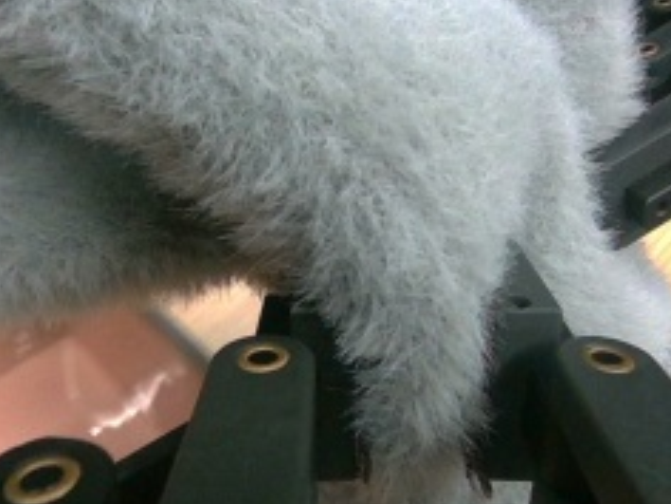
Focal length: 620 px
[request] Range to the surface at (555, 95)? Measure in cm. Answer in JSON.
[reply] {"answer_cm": 9.5}
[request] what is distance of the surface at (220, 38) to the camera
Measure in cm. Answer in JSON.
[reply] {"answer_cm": 7.8}
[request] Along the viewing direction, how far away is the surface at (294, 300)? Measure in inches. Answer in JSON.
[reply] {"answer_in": 3.5}
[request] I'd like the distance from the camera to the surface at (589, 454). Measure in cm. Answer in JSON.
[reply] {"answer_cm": 6.2}
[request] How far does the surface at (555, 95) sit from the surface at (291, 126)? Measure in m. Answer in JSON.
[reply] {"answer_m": 0.043}
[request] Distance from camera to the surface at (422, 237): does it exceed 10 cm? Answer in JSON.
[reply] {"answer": false}
